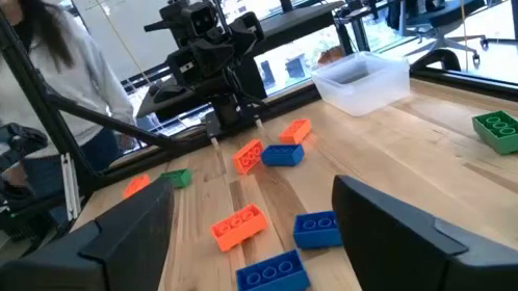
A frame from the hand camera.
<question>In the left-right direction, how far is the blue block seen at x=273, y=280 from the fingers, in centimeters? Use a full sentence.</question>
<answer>The side offset from the fingertips to the blue block seen at x=273, y=280 works out to 3.3 cm right.</answer>
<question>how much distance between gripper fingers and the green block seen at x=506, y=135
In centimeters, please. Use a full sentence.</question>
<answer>The distance from the fingertips to the green block seen at x=506, y=135 is 38.9 cm.</answer>
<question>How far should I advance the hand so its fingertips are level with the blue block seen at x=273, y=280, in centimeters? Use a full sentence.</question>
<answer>For the fingertips to be even with the blue block seen at x=273, y=280, the arm must advance 14.6 cm.</answer>
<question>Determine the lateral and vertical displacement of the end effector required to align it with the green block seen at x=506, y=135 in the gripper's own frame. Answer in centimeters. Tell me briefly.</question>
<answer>It's 29.4 cm right and 7.6 cm down.</answer>
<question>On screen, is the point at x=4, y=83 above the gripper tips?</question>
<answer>Yes.</answer>
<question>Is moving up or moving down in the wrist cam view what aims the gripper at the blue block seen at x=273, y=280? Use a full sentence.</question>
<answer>In the gripper's camera frame, the direction toward the blue block seen at x=273, y=280 is down.</answer>
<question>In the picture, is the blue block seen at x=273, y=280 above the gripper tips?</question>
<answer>No.</answer>
